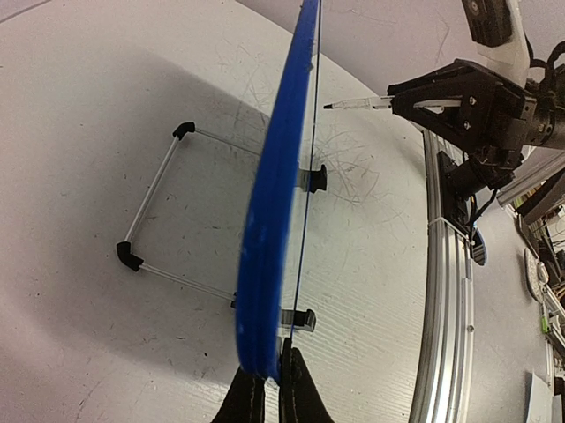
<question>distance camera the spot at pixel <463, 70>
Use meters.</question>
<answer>The estimated depth of the spot at pixel <463, 70> from the camera is 0.194 m.</answer>
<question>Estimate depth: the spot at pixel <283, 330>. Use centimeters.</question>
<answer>The spot at pixel <283, 330> lies at roughly 24.0 cm from the camera.</answer>
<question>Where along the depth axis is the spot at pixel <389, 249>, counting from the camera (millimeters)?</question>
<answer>The spot at pixel <389, 249> has a depth from the camera of 361 mm.</answer>
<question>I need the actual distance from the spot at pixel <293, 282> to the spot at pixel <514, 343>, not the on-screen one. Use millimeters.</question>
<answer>A string stretched from the spot at pixel <293, 282> to the spot at pixel <514, 343> would measure 512 mm.</answer>
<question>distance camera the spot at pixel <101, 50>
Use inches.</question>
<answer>In this image, the depth of the spot at pixel <101, 50> is roughly 11.9 in.</answer>
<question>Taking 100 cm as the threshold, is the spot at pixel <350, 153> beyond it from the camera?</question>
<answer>No</answer>
